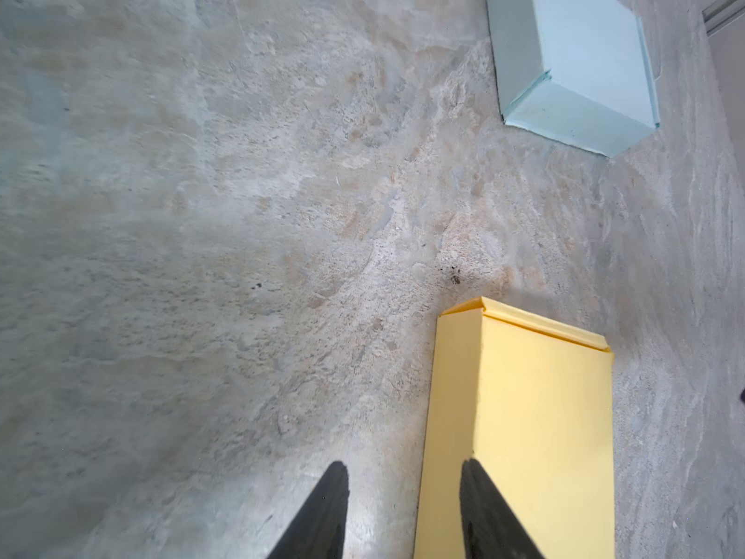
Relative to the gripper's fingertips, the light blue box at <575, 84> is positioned 13 centimetres right, 11 centimetres up and 20 centimetres forward.
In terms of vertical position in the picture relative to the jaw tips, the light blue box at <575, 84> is further up.
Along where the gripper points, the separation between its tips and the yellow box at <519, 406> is 5 centimetres.
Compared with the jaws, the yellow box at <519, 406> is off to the right.
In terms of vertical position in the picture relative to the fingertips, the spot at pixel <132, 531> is further down.
